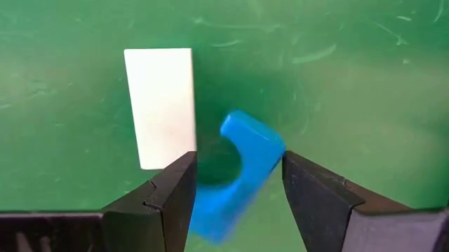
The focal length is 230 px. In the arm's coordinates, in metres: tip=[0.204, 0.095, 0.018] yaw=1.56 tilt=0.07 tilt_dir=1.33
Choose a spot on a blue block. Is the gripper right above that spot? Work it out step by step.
Blue block: at (245, 150)
Where the gripper would land: (244, 160)
Gap right in the image ~ 0.001 m
Gap up in the image ~ 0.005 m
Image right, in the arm's axes = (cos(yaw), sin(yaw)) = (cos(1.56), sin(1.56)) = (0.011, 1.000)
Image up, in the arm's axes = (-sin(yaw), cos(yaw)) = (-1.000, 0.011)
Move = gap right * image right + gap up * image up = 0.001 * (0.011, 1.000) + 0.005 * (-1.000, 0.011) = (-0.005, 0.001) m
Goal = tip + move = (0.204, 0.095) + (-0.005, 0.001) = (0.199, 0.096) m
Length of the move = sqrt((-0.005)**2 + 0.001**2) = 0.005 m
Lined up (within 0.02 m)? 0.005 < 0.02, so yes
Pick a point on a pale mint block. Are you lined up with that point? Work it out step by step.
Pale mint block: at (160, 105)
Where the gripper would land: (244, 160)
Gap right in the image ~ -0.039 m
Gap up in the image ~ 0.026 m
Image right, in the arm's axes = (cos(yaw), sin(yaw)) = (cos(1.56), sin(1.56)) = (0.011, 1.000)
Image up, in the arm's axes = (-sin(yaw), cos(yaw)) = (-1.000, 0.011)
Move = gap right * image right + gap up * image up = -0.039 * (0.011, 1.000) + 0.026 * (-1.000, 0.011) = (-0.026, -0.039) m
Goal = tip + move = (0.204, 0.095) + (-0.026, -0.039) = (0.178, 0.056) m
Length of the move = sqrt((-0.026)**2 + (-0.039)**2) = 0.047 m
Lined up (within 0.02 m)? 0.047 >= 0.02, so no
